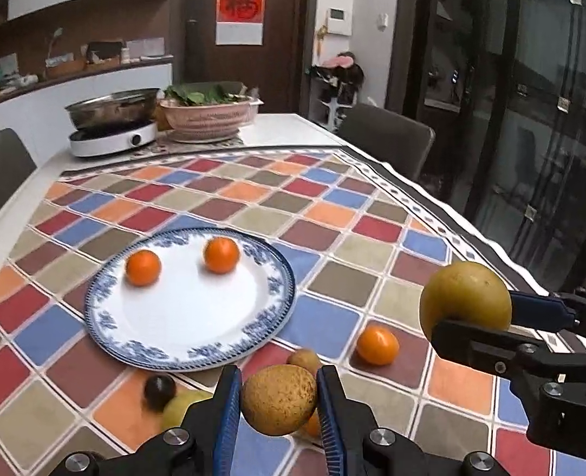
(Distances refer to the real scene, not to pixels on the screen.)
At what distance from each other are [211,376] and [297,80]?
2.481 m

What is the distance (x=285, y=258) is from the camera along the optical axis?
368mm

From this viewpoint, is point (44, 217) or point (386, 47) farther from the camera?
point (386, 47)

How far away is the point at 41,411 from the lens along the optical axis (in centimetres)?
18.6

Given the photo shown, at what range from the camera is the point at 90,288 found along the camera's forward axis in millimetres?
302

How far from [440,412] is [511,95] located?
4.881 ft

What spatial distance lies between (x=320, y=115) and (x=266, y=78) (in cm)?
50.4

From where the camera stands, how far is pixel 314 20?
2.021 m

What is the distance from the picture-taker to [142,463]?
0.188ft

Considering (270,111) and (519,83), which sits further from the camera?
(270,111)

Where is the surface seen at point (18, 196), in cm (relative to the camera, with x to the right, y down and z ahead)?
(-59.9, -12.2, 55.1)

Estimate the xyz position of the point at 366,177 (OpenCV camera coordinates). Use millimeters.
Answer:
(154, -129, 679)

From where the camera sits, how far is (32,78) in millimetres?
1413

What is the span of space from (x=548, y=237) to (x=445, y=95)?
1.825 m

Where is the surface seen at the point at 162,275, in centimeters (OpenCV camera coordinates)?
(-14.3, 3.9, 34.4)

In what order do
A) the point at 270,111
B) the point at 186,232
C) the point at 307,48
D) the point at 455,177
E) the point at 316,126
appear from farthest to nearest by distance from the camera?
the point at 270,111 → the point at 307,48 → the point at 455,177 → the point at 316,126 → the point at 186,232

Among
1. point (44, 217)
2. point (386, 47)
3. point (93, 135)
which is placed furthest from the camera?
point (386, 47)

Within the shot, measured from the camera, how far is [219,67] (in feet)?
7.081

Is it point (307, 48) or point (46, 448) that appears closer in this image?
point (46, 448)

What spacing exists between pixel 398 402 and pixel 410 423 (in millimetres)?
21

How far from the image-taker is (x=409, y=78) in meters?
1.815

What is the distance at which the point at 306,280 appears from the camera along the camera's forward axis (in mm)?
363

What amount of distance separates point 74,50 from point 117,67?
1.427ft
